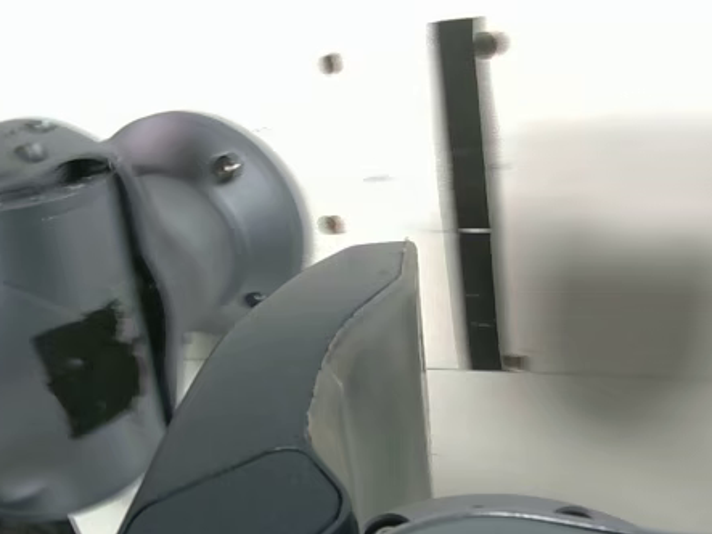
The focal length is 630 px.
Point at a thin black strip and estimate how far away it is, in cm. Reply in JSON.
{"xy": [455, 52], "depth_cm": 23.2}
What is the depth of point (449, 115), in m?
0.243
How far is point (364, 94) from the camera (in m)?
0.247
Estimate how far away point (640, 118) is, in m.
0.227
